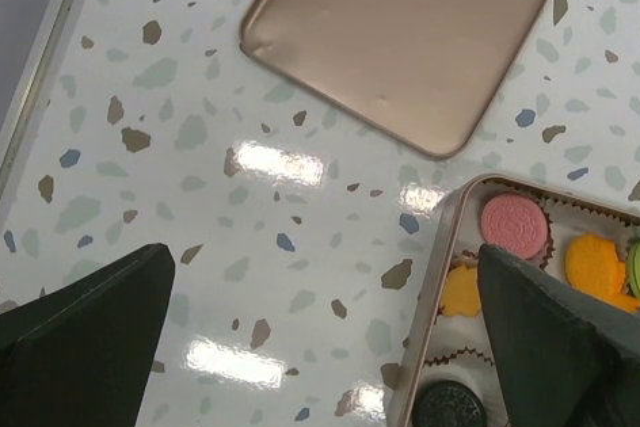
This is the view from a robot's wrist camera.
With y growing downward, would a filter keeping objects whose y is greater than the y of the lid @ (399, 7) keep the green round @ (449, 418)?
yes
Splitting the image down the middle and listing items per half, on which half's list, left or right, does the green round not appear?
left
Does a band rising from the image's bottom edge touch the green round before it touches the lid?
yes
To tow the green round toward the nearer side edge of the picture, do you pull it right?
yes
